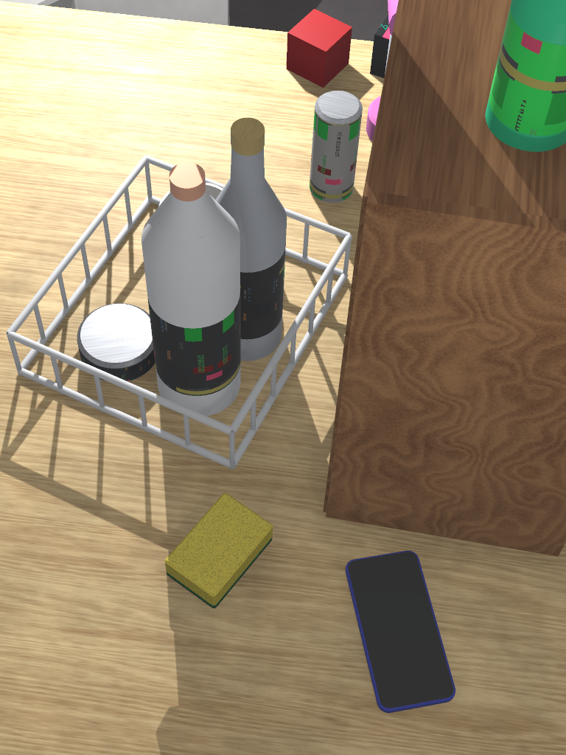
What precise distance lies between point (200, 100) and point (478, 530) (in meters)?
0.680

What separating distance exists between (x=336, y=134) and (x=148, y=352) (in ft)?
1.057

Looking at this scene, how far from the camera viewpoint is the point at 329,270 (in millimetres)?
1206

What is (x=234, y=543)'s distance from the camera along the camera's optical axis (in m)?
1.073

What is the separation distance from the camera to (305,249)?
50.63 inches

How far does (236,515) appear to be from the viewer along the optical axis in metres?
1.090

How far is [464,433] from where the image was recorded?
958mm

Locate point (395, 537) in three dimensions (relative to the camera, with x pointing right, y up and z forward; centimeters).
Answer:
(11.0, -15.7, 111.5)

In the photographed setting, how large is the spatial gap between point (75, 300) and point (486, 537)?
513mm

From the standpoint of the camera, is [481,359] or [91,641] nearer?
[481,359]

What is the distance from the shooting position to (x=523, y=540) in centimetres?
109.4

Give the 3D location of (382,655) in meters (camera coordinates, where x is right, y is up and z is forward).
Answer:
(0.090, -0.254, 1.040)

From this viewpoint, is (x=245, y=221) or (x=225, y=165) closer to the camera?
(x=245, y=221)

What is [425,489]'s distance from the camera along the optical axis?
1.047m

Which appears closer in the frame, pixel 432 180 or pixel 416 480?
pixel 432 180

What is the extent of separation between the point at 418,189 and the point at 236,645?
1.609ft

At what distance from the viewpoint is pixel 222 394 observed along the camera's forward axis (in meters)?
1.168

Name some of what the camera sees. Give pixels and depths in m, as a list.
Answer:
- bottle [194,294]: 1.016 m
- can [334,145]: 1.277 m
